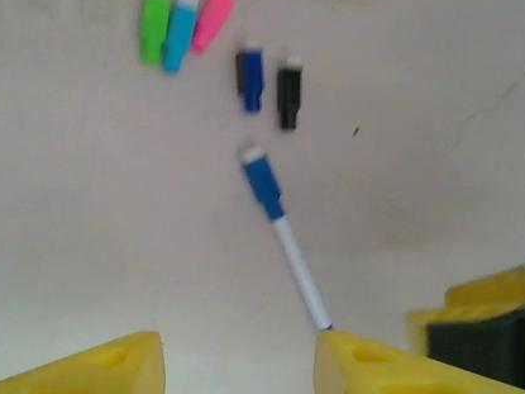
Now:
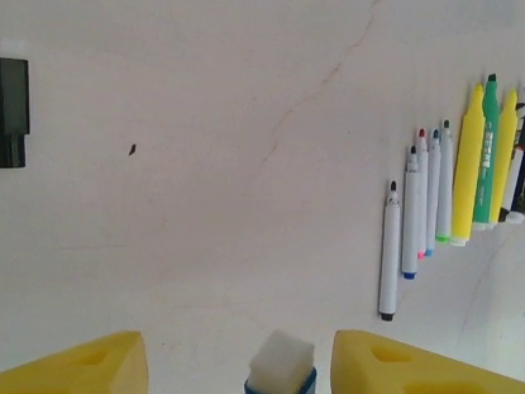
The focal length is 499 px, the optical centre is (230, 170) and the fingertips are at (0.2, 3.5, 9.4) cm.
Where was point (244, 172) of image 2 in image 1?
[435, 157]
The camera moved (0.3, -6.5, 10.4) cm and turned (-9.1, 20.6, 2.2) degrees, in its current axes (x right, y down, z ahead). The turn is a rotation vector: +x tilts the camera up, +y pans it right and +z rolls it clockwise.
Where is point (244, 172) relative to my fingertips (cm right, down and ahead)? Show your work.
In image 1: (435, 157)
Lens distortion: small
With the camera's turn undone = (435, 157) rotated by (9.1, -20.6, -2.2) degrees = (244, 76)
Parallax in y = 76 - 172 = -96 px
Pixels from centre = 76 - 170 = -94 px
Depth = (focal length * move down - pixels from centre * move ahead) / parallax = (499 * (-6.5) - (-94) * 10.4) / (-96) = (-3243.5 - (-977.6)) / (-96) = -2265.9 / (-96) = 23.6 cm
Right of the camera = (x - centre x) * depth / focal length = (244 - 230) * 23.6 / 499 = 0.7 cm
Down from the camera = (y - centre y) * depth / focal length = (172 - 170) * 23.6 / 499 = 0.1 cm
From the fingertips = (right, down, depth) - fingertips = (0.7, 0.1, 23.6) - (0.2, 3.5, 9.4) = (0.5, -3.4, 14.2) cm
Would the fingertips close on that exact spot? no
